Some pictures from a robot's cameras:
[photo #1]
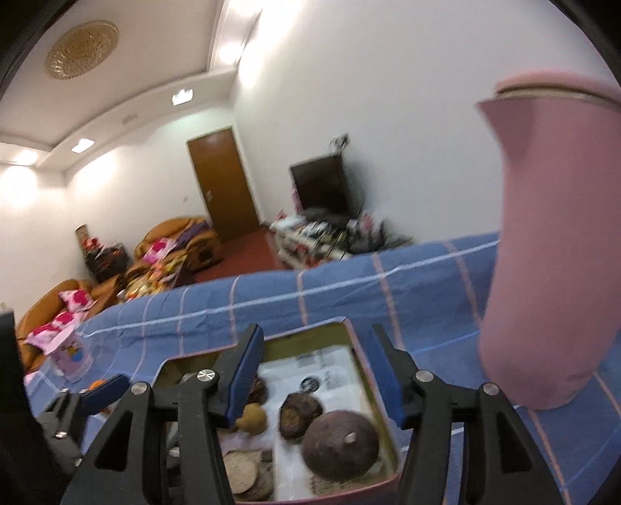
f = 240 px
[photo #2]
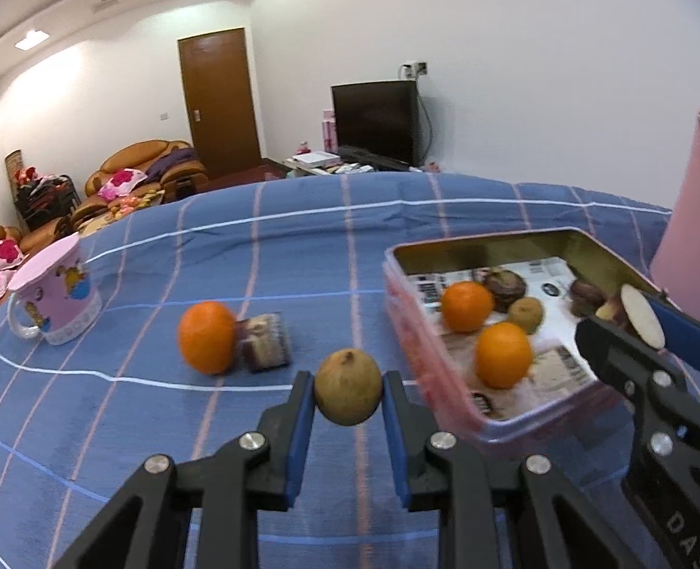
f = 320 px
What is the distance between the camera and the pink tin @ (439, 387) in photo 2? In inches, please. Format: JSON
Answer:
{"answer_in": 5.6}
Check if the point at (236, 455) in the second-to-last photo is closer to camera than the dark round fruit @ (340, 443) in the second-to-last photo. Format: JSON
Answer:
{"answer": false}
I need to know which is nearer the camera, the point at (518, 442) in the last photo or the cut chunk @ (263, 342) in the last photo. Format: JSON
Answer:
{"answer": "point at (518, 442) in the last photo"}
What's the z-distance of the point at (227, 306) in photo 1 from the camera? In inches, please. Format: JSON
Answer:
{"answer_in": 10.8}
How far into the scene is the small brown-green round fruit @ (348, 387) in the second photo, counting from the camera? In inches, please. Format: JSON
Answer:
{"answer_in": 4.1}
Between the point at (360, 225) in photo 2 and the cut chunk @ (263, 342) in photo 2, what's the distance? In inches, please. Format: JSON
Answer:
{"answer_in": 6.0}
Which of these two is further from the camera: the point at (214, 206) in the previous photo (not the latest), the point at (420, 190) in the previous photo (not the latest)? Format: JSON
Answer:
{"answer": "point at (214, 206) in the previous photo (not the latest)"}
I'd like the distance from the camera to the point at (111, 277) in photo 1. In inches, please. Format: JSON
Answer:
{"answer_in": 111.7}
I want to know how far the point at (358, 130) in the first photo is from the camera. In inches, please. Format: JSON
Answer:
{"answer_in": 50.0}
